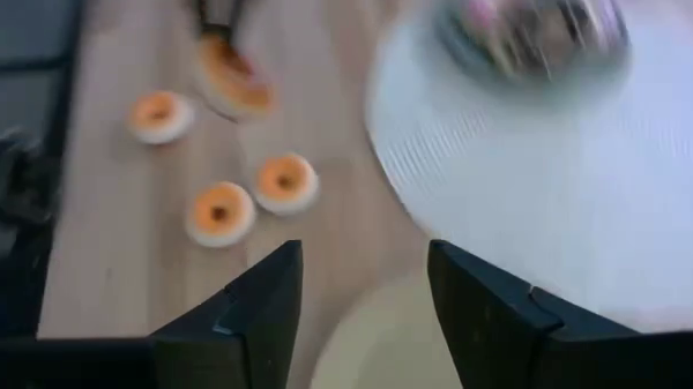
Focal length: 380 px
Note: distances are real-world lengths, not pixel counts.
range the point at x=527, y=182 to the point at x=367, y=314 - 16.9 cm
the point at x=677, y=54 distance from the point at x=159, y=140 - 50.0 cm
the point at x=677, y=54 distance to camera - 38.4 cm
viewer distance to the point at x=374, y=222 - 28.5 cm
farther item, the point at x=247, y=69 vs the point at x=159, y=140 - the point at x=159, y=140
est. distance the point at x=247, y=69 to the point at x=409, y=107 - 19.4 cm
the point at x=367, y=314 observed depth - 25.3 cm
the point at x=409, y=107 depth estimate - 33.5 cm
